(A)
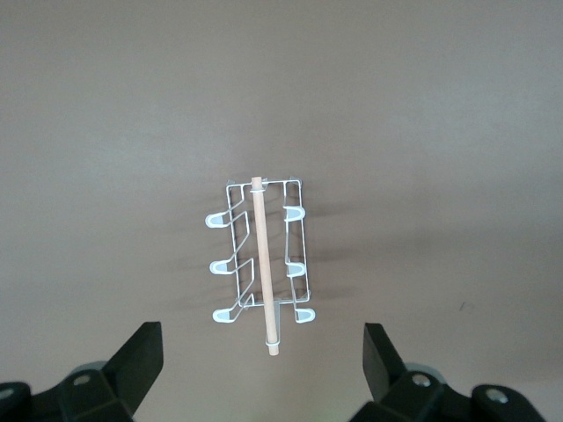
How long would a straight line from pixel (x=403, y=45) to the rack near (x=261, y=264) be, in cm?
45.1

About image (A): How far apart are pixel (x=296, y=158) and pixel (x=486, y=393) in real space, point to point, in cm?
53.9

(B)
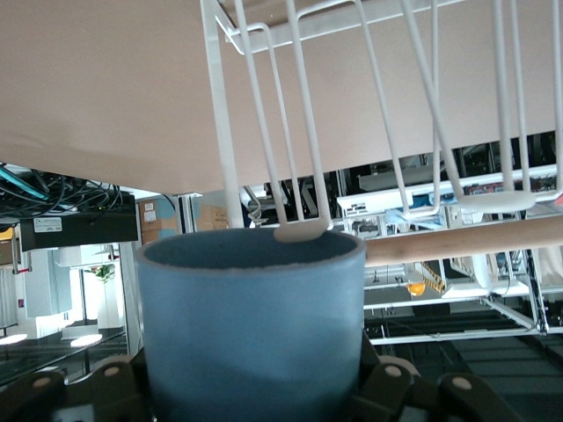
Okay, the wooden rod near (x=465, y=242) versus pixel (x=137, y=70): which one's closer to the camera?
wooden rod near (x=465, y=242)

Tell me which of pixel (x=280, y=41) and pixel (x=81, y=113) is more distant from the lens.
pixel (x=81, y=113)

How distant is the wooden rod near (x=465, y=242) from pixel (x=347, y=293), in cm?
9.4

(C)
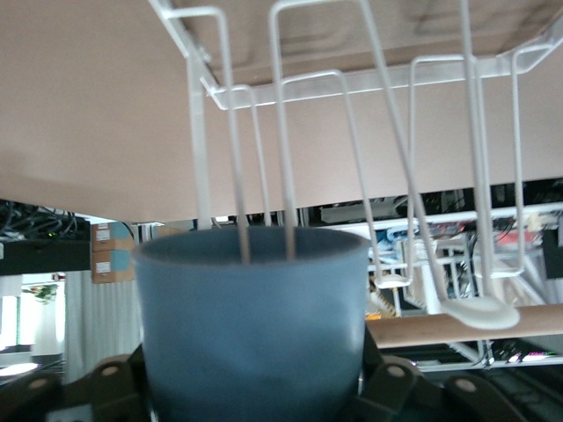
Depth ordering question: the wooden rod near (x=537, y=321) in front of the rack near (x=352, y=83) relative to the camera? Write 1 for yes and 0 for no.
1

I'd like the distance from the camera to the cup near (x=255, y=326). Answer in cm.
8.6

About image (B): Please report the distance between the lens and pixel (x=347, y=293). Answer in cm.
9.4

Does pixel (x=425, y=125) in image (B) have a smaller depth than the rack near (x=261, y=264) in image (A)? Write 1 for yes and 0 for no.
0

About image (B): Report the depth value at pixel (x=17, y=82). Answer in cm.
28.0

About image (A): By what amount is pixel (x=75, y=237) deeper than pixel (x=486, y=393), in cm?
52.9

